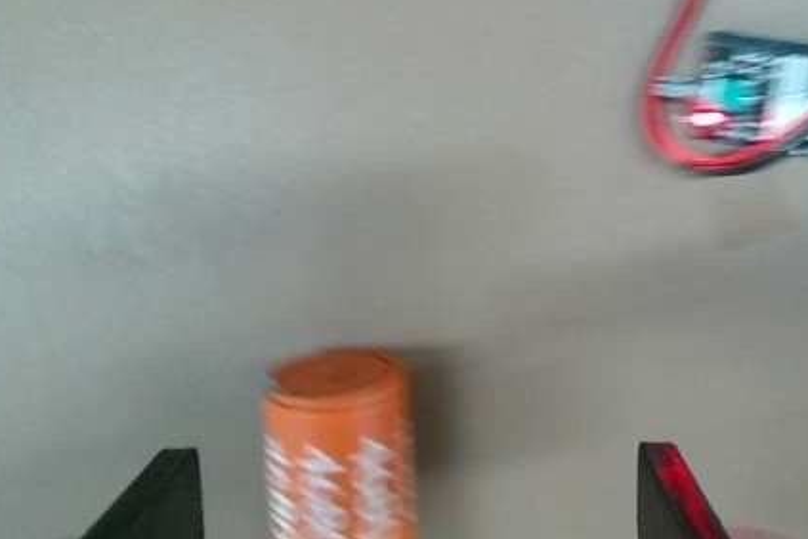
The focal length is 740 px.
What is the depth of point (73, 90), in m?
0.261
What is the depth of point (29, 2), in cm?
25.9
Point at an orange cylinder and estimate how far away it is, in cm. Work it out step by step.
Pixel: (339, 440)
Endpoints: (270, 495), (411, 487)
Span in the image = sqrt((411 - 270)^2 + (495 - 487)^2) = 141 px
Actual span: about 4.5 cm
Distance from the camera = focal length * actual span / span in the image = 740 * 4.5 / 141 = 23.6 cm
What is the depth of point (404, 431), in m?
0.243
